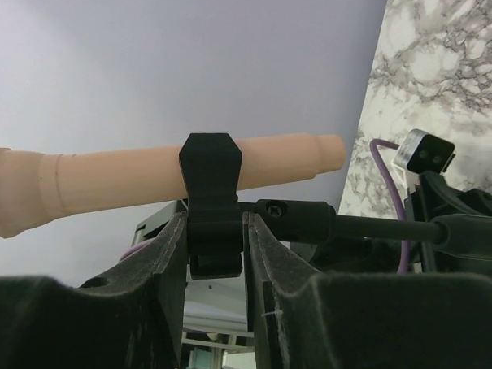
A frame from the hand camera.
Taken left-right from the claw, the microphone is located 10.0 centimeters to the left.
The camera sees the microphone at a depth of 15.8 centimeters.
